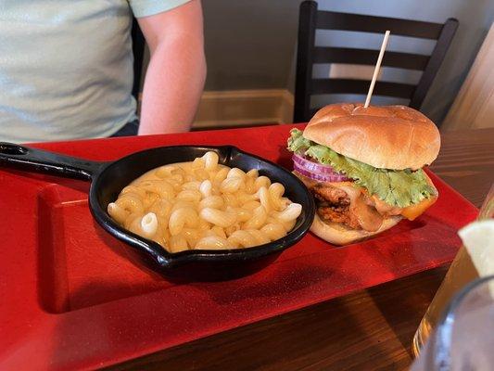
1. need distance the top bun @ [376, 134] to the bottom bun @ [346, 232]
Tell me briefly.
approx 81 mm
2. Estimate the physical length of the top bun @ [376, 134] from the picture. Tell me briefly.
107 mm or so.
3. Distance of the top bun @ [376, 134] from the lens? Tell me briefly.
Estimated at 502 mm.
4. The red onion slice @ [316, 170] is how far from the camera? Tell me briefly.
Approximately 520 mm.
